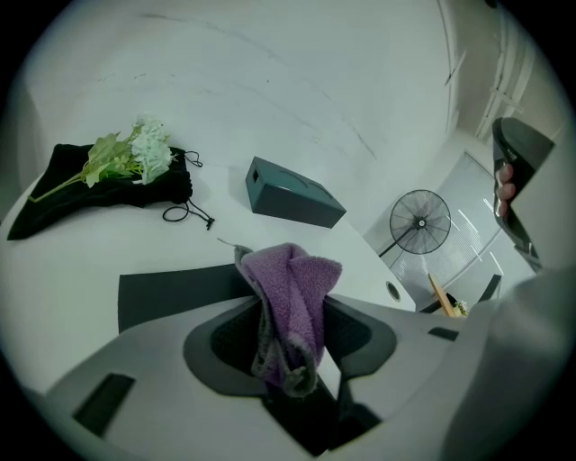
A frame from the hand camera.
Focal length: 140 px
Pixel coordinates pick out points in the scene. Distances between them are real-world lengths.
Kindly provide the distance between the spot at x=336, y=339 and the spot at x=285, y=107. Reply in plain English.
The spot at x=336, y=339 and the spot at x=285, y=107 sit about 45.8cm from each other.
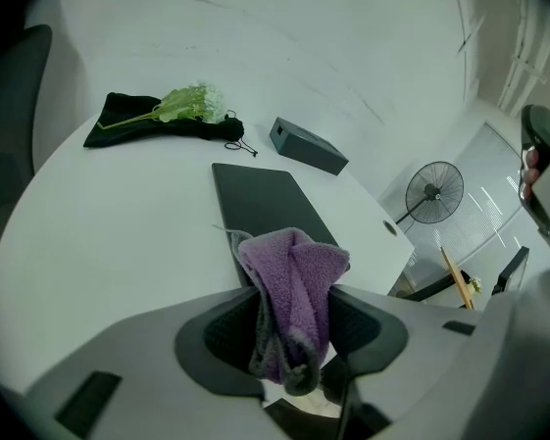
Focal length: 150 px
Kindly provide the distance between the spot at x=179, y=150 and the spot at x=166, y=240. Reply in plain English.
The spot at x=179, y=150 and the spot at x=166, y=240 sit about 17.9cm from each other.
